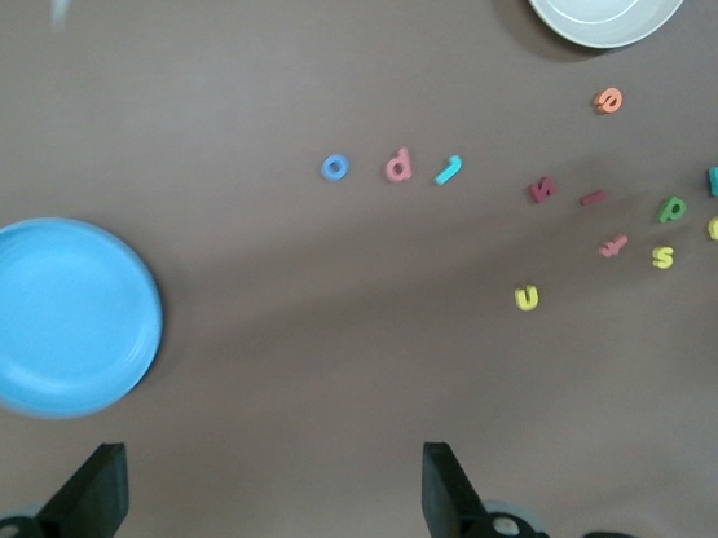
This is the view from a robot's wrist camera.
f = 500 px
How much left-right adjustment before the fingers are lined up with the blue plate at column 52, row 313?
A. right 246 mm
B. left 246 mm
B.
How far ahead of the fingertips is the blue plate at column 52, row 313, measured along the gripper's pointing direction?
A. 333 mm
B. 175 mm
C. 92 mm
A.
